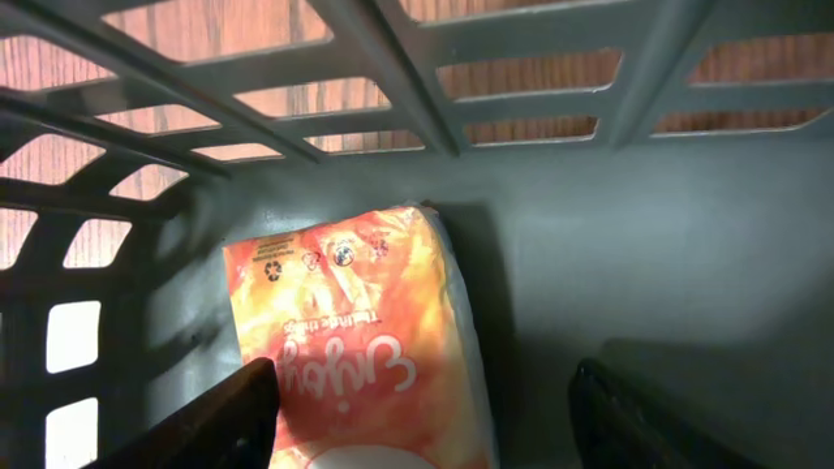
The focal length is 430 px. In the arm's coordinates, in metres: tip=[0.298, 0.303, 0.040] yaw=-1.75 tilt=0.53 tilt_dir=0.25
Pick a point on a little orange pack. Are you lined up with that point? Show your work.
Little orange pack: pixel (348, 292)
Spot straight below the gripper: (416, 385)
Error right in the picture ≈ -0.013 m
Error up in the picture ≈ 0.022 m
Picture right, in the arm's axes = (cos(yaw), sin(yaw)) = (cos(-1.75), sin(-1.75)) = (-0.178, -0.984)
Picture up, in the arm's axes = (-sin(yaw), cos(yaw)) = (0.984, -0.178)
Move = error right × picture right + error up × picture up = -0.013 × (-0.178, -0.984) + 0.022 × (0.984, -0.178) = (0.024, 0.009) m
Target = tip + move = (0.298, 0.303) + (0.024, 0.009) = (0.322, 0.312) m
Length of the move = √(0.024² + 0.009²) = 0.026 m
Lined up (within 0.02 m)? 0.026 ≥ 0.02, so no
